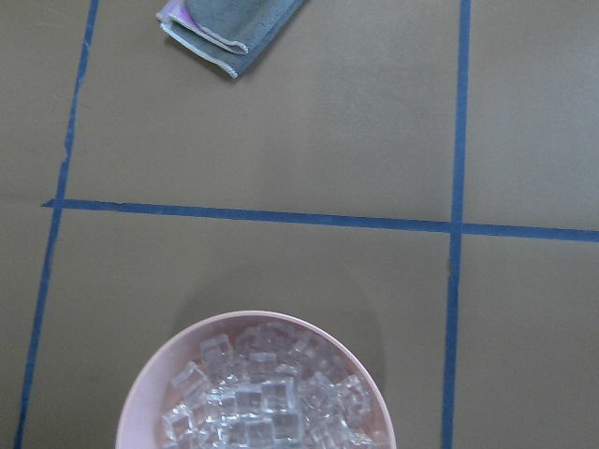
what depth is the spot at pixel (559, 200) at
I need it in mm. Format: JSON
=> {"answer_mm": 397}
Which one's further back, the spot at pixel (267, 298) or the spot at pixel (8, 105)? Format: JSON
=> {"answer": "spot at pixel (8, 105)"}
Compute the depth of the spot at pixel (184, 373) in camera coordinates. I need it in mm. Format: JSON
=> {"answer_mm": 364}
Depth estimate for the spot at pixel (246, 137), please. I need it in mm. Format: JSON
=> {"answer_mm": 443}
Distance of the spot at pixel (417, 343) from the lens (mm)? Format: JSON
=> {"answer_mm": 394}
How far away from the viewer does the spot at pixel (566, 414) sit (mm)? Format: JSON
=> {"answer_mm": 371}
